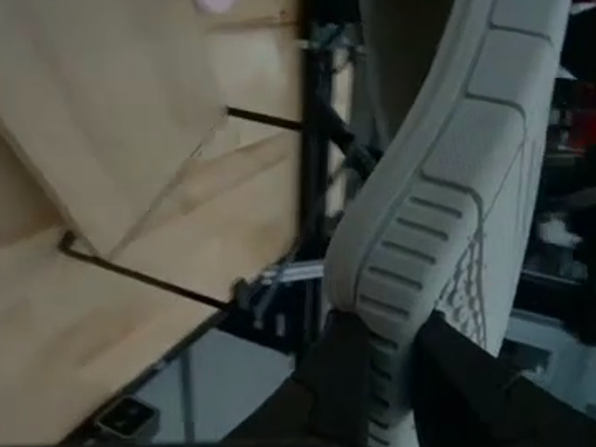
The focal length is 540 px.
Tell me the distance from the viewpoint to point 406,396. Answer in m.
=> 0.096 meters
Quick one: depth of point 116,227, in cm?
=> 44.3 centimeters
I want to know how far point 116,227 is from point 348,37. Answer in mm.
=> 517 millimeters
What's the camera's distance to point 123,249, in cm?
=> 52.0 centimeters
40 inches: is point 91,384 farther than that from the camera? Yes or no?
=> no
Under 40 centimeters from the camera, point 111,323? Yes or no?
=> no
